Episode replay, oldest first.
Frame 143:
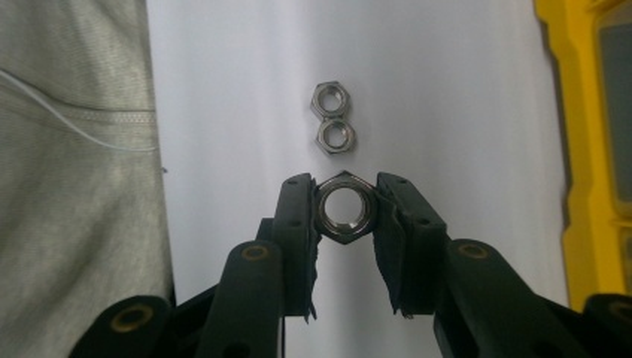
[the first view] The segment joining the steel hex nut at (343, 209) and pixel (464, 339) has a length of 13.5 centimetres.
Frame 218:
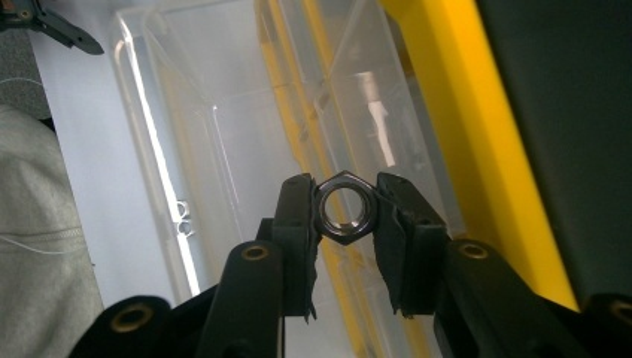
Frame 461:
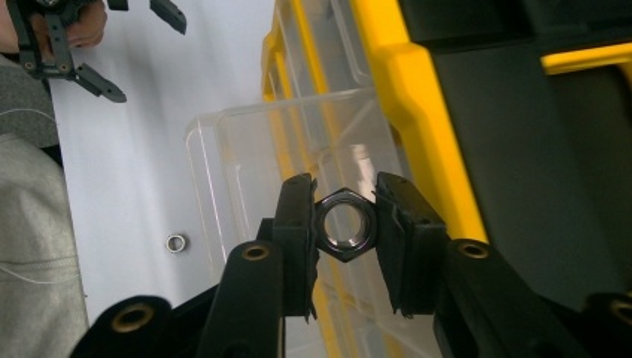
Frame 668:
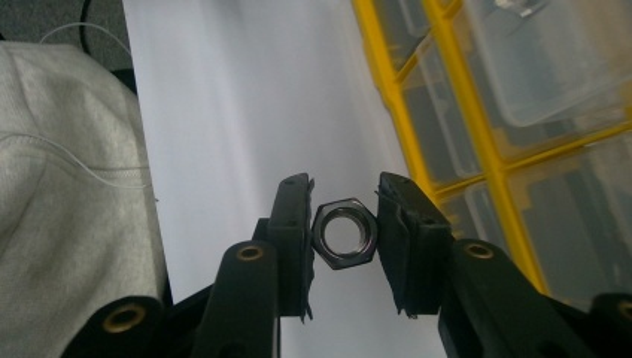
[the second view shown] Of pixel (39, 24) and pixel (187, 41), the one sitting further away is pixel (187, 41).
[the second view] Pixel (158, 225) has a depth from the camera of 35.9 centimetres.
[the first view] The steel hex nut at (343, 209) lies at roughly 19.5 centimetres from the camera.
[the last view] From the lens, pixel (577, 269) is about 18.2 centimetres away.
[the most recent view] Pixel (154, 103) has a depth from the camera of 31.7 centimetres.
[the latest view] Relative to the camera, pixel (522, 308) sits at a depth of 5.4 centimetres.
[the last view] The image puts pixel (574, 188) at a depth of 17.4 centimetres.
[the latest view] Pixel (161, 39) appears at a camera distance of 33.3 centimetres.
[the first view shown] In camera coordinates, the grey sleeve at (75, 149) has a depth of 20.4 centimetres.
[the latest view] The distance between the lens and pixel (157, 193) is 29.9 centimetres.
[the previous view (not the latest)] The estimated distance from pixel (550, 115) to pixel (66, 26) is 36.0 centimetres.
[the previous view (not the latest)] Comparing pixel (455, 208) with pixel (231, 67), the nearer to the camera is pixel (455, 208).
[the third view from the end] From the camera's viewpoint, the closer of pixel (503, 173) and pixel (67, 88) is pixel (503, 173).
